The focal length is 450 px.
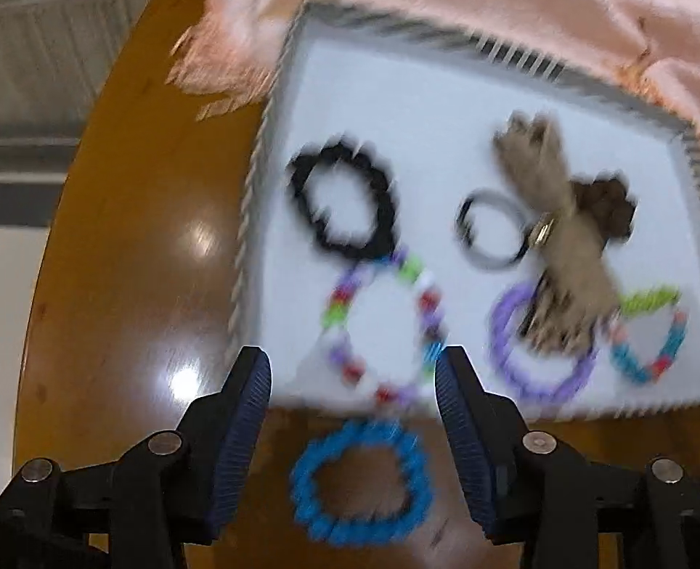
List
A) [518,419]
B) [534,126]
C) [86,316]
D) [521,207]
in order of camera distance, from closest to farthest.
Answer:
[518,419] → [86,316] → [534,126] → [521,207]

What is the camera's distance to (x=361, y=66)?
26.1 cm

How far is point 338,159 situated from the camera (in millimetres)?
225

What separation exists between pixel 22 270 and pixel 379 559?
117.5 centimetres

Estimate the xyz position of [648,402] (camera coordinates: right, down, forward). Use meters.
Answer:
(0.184, 0.078, 0.226)

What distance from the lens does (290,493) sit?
184mm

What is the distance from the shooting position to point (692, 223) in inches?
11.06

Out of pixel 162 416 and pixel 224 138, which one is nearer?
pixel 162 416

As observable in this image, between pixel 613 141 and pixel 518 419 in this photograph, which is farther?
pixel 613 141

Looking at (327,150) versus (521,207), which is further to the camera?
(521,207)

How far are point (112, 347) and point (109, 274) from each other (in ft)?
0.121

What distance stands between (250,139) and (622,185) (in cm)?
23.6

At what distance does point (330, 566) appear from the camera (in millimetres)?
175

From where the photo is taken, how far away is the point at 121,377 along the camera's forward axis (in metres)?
0.187

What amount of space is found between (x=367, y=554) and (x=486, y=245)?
0.171 meters

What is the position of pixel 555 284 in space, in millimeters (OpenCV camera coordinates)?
(107, 1, 217)

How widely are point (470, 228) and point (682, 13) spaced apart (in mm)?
317

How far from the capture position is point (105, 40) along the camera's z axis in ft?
2.122

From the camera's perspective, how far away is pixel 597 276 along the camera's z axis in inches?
8.06

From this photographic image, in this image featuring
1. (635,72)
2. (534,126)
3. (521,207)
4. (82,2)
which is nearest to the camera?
(534,126)

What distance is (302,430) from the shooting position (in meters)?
0.194

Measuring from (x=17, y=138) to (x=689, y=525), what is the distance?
132.1 centimetres

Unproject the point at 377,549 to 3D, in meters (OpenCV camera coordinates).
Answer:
(0.012, 0.124, 0.181)
